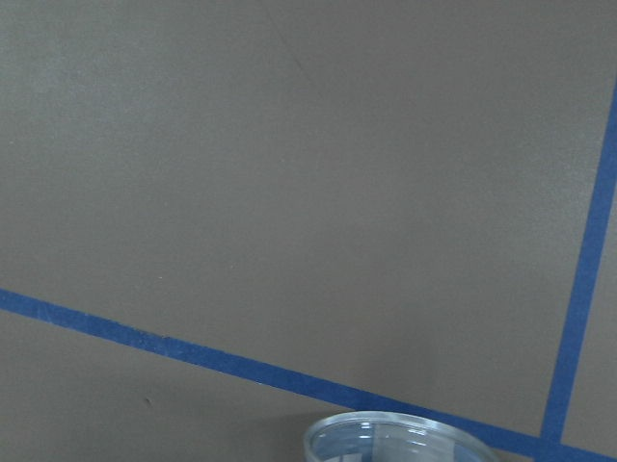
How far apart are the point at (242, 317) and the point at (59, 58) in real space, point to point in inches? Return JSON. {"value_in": 6.7}
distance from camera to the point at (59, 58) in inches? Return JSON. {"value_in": 9.4}
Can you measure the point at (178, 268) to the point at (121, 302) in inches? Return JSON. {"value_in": 1.3}
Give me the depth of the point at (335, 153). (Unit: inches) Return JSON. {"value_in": 9.0}
